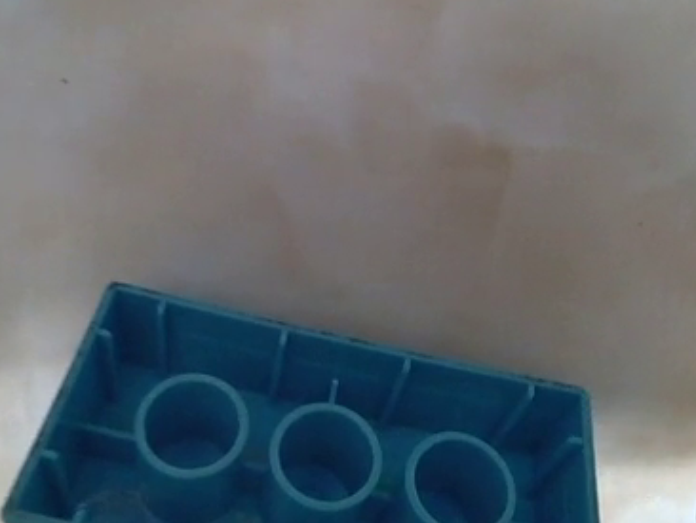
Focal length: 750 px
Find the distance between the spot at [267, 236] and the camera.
103mm
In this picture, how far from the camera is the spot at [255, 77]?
96mm
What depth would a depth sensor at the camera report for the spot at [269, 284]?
106mm
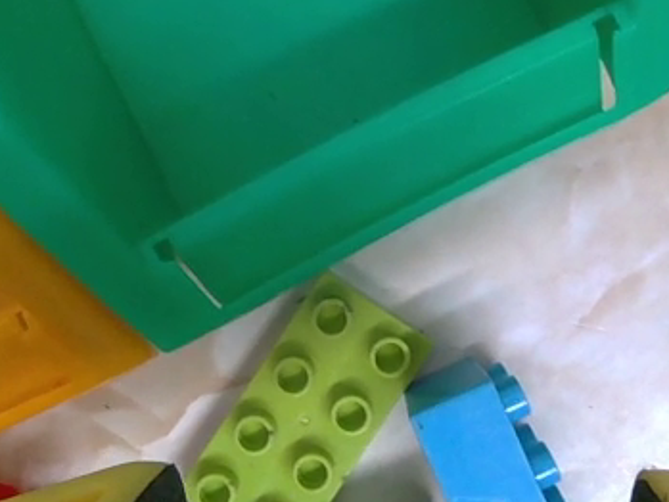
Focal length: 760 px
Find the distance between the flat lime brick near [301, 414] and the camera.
179mm
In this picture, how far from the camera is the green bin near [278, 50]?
184mm
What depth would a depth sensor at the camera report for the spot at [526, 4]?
179mm
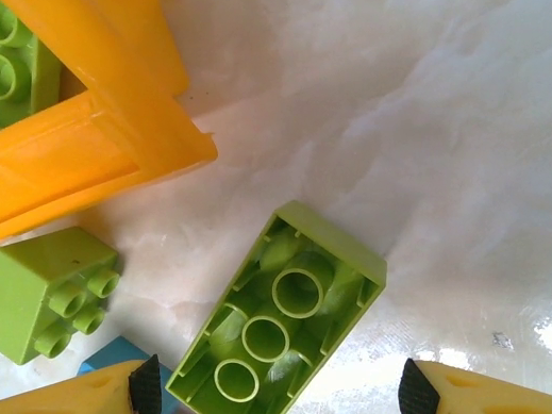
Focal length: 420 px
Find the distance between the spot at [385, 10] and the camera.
109mm
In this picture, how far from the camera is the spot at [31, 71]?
127mm
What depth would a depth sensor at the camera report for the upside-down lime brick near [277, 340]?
109mm
